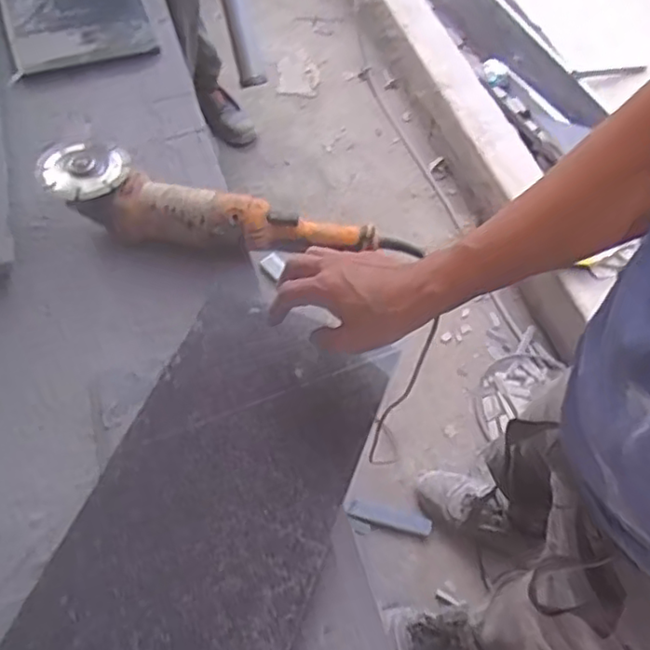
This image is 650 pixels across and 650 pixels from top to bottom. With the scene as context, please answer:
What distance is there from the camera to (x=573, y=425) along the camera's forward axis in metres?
0.45

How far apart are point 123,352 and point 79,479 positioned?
143 millimetres

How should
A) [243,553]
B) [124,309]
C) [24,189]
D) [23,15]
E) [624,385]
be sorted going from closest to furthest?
1. [624,385]
2. [243,553]
3. [124,309]
4. [24,189]
5. [23,15]

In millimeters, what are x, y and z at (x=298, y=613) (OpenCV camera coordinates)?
(-23, 243, 543)

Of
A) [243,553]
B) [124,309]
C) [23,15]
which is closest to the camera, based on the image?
[243,553]

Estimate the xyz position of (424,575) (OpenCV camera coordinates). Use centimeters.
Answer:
(20.6, 52.1, 134.9)

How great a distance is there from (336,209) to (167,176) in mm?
1114

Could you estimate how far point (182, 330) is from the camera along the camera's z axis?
71.7 centimetres

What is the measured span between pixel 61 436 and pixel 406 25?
1885mm

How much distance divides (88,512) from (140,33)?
770 millimetres

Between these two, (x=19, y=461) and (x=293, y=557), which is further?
(x=19, y=461)

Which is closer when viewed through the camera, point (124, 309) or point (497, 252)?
point (497, 252)

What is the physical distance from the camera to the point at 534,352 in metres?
1.69

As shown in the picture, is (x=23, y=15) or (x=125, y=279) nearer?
(x=125, y=279)

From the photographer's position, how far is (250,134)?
6.653 feet

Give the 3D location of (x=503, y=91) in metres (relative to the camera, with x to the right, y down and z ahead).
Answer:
(0.584, -0.765, 2.147)

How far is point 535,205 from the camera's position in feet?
1.60

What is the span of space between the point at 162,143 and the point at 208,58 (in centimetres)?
127.7

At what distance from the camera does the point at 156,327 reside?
2.394 feet

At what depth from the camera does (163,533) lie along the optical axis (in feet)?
1.85

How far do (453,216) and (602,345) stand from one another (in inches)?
61.35

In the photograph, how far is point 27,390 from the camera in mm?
678

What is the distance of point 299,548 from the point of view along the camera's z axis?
0.57 m
